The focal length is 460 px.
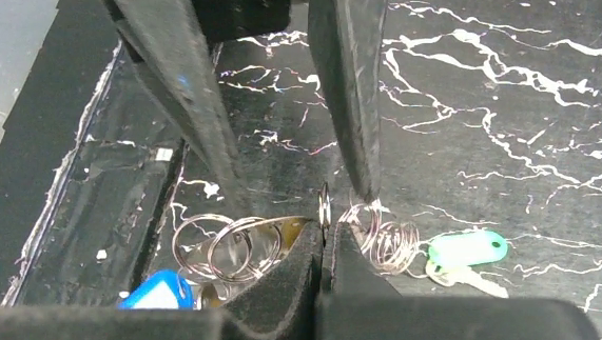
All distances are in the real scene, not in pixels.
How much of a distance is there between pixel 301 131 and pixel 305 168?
2.9 cm

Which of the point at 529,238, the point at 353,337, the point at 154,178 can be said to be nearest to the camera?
the point at 353,337

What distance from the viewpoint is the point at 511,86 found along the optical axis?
0.327m

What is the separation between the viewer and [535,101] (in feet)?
1.053

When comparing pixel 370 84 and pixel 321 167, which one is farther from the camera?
pixel 321 167

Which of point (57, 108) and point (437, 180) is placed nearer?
point (437, 180)

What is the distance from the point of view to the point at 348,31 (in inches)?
4.95

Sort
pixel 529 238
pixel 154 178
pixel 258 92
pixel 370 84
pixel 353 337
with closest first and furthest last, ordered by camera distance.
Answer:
pixel 353 337 < pixel 370 84 < pixel 529 238 < pixel 154 178 < pixel 258 92

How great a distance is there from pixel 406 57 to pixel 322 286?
11.09 inches

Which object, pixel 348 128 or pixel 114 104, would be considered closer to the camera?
pixel 348 128

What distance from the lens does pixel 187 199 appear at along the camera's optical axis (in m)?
0.305

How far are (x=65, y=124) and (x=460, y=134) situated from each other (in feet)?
0.893

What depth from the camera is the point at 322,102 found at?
0.329 m

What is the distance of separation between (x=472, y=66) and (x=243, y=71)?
17.2 cm

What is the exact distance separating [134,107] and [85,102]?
1.29 inches

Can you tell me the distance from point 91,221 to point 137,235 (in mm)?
32

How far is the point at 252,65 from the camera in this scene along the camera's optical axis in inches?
13.56

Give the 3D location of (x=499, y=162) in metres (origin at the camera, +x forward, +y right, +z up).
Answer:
(0.303, 0.137, 0.005)

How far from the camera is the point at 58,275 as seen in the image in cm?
29.2

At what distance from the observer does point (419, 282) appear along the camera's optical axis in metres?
0.274

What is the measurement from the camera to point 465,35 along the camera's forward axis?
348 millimetres

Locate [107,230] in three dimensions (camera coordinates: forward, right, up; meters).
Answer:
(0.302, -0.121, -0.038)

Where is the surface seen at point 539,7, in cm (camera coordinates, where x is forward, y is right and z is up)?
(35.5, 19.5, 13.3)
